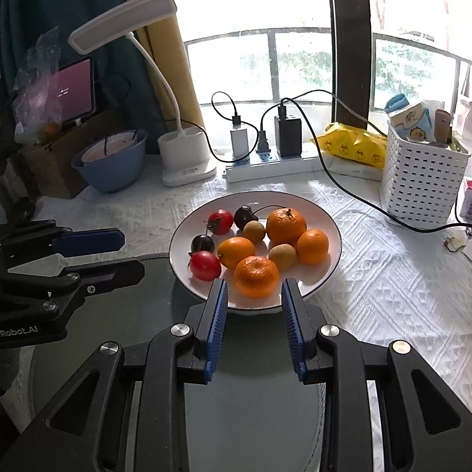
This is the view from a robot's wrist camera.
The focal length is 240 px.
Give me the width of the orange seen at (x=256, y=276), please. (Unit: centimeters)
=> about 3.9 centimeters
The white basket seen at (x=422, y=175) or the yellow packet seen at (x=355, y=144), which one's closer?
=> the white basket
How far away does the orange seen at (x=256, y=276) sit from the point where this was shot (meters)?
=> about 0.194 meters
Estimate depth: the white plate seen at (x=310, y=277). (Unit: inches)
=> about 8.6 inches
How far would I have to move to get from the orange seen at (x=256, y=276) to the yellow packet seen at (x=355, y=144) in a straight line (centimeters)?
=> about 27.7 centimeters
